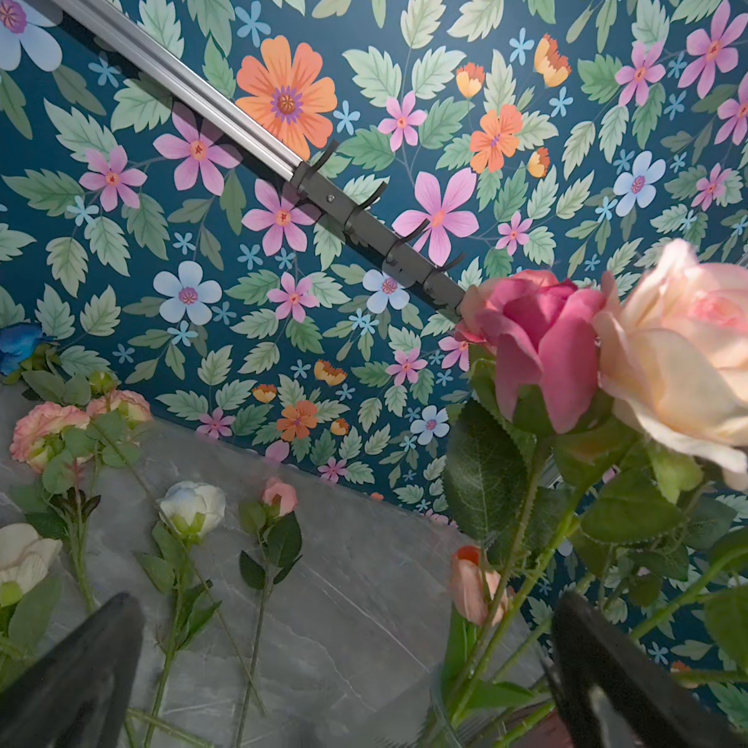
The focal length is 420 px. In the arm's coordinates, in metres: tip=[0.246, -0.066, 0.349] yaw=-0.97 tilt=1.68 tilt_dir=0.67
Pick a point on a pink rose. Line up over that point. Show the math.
Pink rose: at (536, 343)
Going straight down, the gripper lands: below the picture
Gap right in the picture: about 0.033 m
Gap up in the picture: about 0.076 m
Picture right, in the arm's axes = (cos(yaw), sin(yaw)) = (cos(-0.97), sin(-0.97)) = (0.565, -0.825)
Picture up, in the arm's axes = (-sin(yaw), cos(yaw)) = (0.825, 0.565)
Move = gap right * picture right + gap up * picture up = 0.033 * (0.565, -0.825) + 0.076 * (0.825, 0.565) = (0.081, 0.016) m
New position = tip + move = (0.246, -0.066) + (0.081, 0.016) = (0.327, -0.050) m
Distance to move = sqrt(0.081^2 + 0.016^2) = 0.083 m
Lined up to begin with (within 0.02 m)? 0.083 >= 0.02, so no
